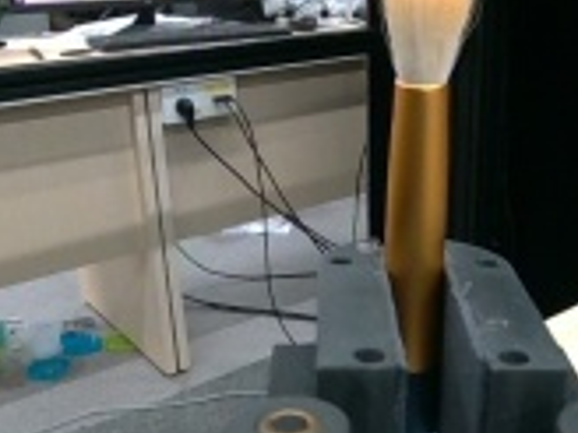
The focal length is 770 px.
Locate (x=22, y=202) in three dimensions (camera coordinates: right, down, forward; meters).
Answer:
(-0.509, -0.025, 1.517)

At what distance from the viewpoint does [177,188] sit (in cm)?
168.3

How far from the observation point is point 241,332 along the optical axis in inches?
78.74

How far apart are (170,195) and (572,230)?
0.836m

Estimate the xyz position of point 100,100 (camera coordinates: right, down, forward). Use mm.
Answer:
(-364, -225, 1538)

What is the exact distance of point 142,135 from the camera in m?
1.587

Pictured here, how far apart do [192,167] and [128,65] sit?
2.091ft

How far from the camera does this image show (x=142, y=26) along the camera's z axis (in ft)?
6.089

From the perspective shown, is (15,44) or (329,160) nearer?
(15,44)

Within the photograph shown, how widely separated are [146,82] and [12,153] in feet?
1.712

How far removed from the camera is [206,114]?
1.638m

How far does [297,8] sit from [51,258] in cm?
83.8

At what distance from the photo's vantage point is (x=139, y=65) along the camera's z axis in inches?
41.97

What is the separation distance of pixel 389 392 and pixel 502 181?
1.397 metres

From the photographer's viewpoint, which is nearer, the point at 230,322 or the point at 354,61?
the point at 354,61

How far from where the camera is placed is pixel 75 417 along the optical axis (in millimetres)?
1706

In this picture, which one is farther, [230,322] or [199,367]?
[230,322]

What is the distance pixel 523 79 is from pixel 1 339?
1403 mm

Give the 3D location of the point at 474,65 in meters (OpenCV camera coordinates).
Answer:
(0.329, -0.267, 1.346)

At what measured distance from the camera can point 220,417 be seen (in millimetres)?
1673

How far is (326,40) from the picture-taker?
4.062ft
